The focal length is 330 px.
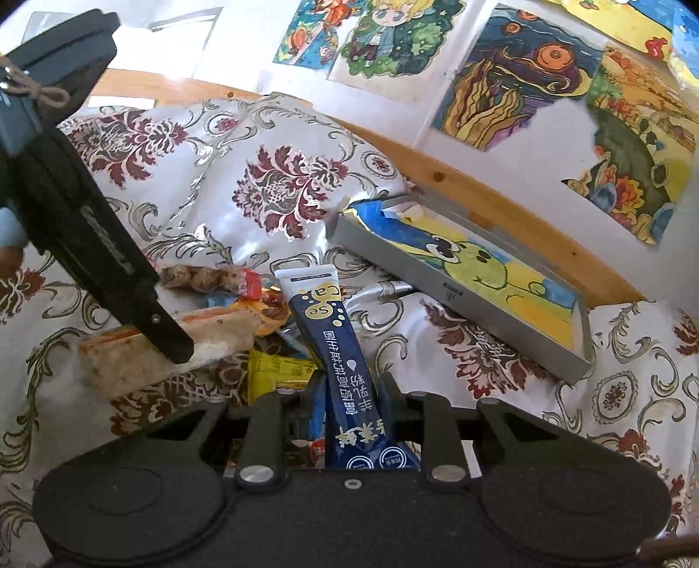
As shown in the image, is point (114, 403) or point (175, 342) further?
point (114, 403)

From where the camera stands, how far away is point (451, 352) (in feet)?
1.006

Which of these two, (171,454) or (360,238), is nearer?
(171,454)

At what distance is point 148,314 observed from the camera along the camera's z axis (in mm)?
118

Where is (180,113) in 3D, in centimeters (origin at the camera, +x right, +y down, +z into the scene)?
(-27.9, -30.2, 40.9)

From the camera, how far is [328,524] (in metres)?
0.044

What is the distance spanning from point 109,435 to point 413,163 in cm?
61.7

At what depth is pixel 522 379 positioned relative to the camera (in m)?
0.296

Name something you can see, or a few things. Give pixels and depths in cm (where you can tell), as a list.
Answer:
- wooden rail (496,207): 52.4 cm
- grey tray (463,280)
- navy blue stick pack (332,345): 15.5 cm

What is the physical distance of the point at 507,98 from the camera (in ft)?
1.657

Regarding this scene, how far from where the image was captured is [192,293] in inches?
11.58

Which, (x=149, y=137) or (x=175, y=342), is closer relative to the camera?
(x=175, y=342)

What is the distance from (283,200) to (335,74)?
0.503 m

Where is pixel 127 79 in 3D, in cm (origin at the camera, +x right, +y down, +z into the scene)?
(-39.7, -38.9, 36.7)

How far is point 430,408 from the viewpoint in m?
0.087

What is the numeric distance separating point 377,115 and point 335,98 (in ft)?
0.440

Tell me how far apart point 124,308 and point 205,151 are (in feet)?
1.341

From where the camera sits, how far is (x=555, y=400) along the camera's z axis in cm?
28.2
